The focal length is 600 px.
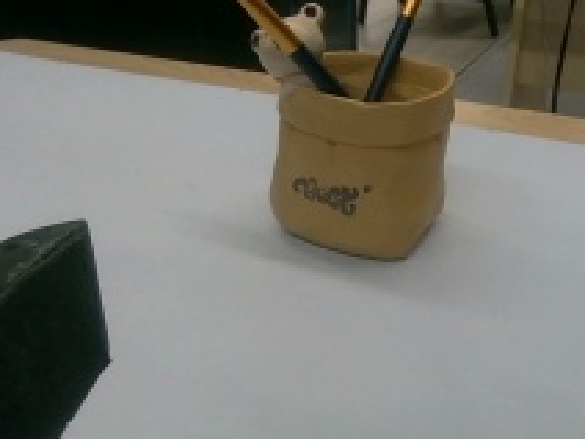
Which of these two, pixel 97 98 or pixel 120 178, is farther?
pixel 97 98

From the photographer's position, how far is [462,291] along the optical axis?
252mm

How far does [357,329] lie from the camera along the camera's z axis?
0.778 ft

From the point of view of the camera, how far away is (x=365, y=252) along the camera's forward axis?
0.904ft

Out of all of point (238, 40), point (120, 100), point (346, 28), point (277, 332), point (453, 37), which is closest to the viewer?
point (277, 332)

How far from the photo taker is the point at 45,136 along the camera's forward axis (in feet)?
1.42

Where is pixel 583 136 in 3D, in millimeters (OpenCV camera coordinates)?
(217, -62, 431)

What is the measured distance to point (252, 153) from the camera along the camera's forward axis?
0.39 m

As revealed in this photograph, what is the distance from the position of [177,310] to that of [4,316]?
7.50 inches

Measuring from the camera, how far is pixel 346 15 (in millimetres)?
2114

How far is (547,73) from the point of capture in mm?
1478

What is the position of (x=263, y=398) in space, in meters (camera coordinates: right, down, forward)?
(-0.010, 0.063, 0.210)

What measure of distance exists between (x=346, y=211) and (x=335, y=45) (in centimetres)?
192.9

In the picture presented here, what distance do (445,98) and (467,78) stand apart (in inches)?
98.20

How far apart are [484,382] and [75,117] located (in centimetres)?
36.6

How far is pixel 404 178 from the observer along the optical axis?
256mm

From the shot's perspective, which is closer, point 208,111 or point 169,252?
point 169,252

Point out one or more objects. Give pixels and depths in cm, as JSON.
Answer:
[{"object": "tan pen pot", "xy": [362, 155], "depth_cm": 25.2}]
